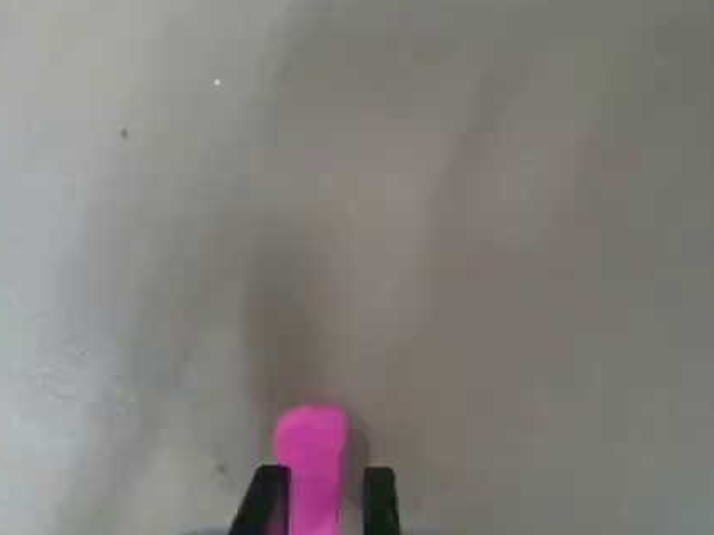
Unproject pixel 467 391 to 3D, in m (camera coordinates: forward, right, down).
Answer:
(0.159, 0.027, 0.030)

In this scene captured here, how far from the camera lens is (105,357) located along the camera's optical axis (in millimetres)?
162

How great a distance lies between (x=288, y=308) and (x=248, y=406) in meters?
0.03

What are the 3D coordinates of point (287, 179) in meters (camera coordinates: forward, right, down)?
(0.153, -0.016, -0.020)

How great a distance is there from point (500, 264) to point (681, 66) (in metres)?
0.06

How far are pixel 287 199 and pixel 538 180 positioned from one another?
0.190 ft

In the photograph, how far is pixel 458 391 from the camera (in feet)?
0.52

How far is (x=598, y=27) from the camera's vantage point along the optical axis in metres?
0.14

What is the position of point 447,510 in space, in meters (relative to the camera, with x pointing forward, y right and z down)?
(0.165, 0.023, 0.062)

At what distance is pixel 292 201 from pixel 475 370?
0.06 meters

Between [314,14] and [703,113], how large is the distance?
0.294 feet

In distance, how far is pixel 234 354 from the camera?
160mm

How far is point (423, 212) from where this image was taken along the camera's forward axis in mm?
153

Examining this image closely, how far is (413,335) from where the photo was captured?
0.517 feet

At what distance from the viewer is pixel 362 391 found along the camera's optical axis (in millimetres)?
160

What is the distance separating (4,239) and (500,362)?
124 mm

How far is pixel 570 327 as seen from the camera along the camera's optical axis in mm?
155

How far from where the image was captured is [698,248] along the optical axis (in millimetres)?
151
